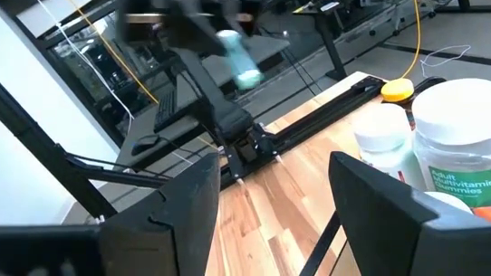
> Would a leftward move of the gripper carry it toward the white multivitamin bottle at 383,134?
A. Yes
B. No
B
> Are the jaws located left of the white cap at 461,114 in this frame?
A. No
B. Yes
B
